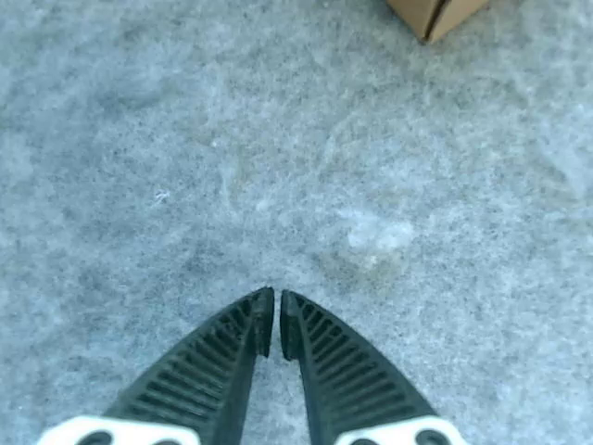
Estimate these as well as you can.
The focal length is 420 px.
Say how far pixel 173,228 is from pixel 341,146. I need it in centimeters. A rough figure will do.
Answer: About 6 cm.
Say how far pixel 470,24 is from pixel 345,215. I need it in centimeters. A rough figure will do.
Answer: About 8 cm.
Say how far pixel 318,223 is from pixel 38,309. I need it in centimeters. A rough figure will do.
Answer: About 10 cm.
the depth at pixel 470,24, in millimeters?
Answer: That's 148 mm.
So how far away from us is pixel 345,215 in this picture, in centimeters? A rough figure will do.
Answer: 14 cm, roughly.
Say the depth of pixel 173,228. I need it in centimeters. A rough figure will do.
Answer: Somewhere near 14 cm.
